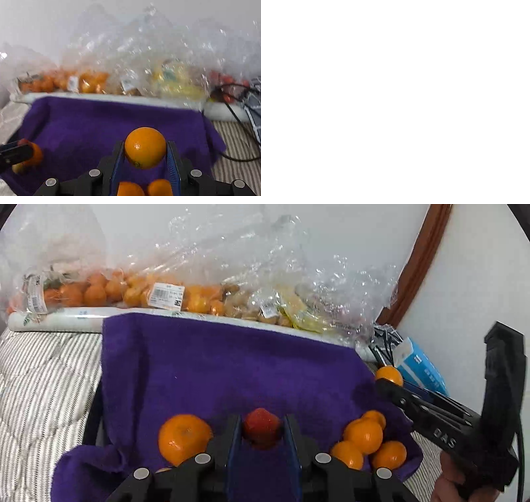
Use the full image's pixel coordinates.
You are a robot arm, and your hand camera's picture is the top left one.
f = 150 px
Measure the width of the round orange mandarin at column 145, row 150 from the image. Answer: Around 3.2 centimeters.
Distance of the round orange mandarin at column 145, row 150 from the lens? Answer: Around 10.3 centimeters.
